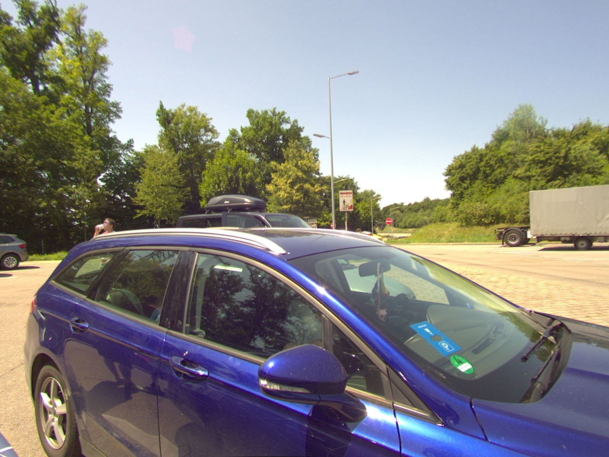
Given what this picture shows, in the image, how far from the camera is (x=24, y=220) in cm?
2584

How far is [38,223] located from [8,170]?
4.88m

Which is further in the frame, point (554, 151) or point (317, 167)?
point (554, 151)

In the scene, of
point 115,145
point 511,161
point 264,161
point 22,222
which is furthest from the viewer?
point 264,161

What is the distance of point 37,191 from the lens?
2366 cm

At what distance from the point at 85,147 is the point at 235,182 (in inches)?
493

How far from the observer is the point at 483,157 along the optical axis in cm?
4873

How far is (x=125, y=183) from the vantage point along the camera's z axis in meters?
35.8

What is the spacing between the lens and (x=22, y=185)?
2559cm

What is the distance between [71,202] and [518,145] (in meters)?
46.6

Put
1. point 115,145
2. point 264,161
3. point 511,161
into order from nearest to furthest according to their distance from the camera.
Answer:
point 115,145 < point 511,161 < point 264,161

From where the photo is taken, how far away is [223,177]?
33.9 meters

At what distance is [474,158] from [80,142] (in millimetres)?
42758

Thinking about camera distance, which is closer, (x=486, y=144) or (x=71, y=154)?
(x=71, y=154)

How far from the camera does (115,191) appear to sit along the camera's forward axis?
36.5 metres

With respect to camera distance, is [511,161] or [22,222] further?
[511,161]

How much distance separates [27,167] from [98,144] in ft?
37.9

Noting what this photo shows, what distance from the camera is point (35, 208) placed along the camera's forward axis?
23.0 m

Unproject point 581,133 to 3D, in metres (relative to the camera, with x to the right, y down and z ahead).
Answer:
(29.23, -9.76, 42.74)

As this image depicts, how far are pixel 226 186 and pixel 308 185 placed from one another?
12977 millimetres

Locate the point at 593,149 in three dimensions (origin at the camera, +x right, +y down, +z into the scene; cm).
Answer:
(2688, -722, 3780)

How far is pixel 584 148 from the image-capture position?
37.7 m

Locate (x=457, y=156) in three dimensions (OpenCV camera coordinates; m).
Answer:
(20.11, -9.24, 52.08)
